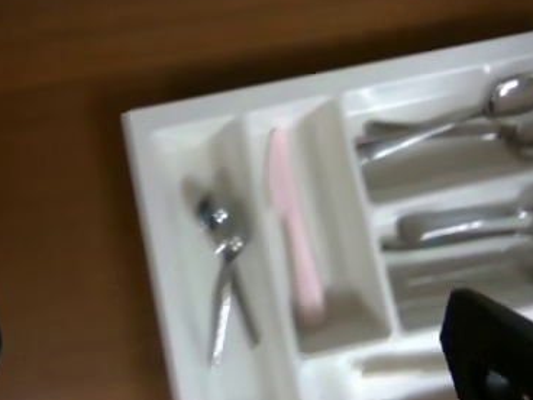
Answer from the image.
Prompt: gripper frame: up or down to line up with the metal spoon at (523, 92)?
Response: down

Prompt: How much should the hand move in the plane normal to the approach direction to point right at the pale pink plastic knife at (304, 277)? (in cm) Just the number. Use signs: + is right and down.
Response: (+7.1, +21.2)

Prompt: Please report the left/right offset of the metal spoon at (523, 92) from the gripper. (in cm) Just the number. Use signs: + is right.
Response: +27.2

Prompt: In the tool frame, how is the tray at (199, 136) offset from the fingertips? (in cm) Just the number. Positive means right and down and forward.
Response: (-2.3, +10.2, +31.1)

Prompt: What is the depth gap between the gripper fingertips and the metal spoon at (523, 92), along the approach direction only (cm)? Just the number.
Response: 33.5

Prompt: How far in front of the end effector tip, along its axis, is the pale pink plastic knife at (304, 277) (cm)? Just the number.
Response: 25.3

